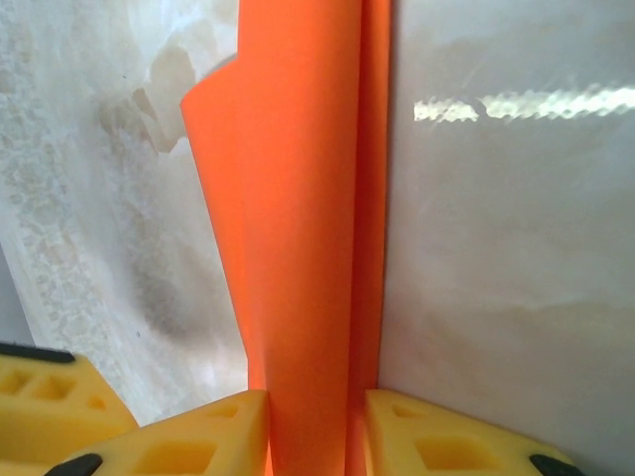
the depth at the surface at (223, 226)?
~107 millimetres
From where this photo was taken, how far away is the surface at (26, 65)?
~212 millimetres
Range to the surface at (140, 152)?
~143 millimetres
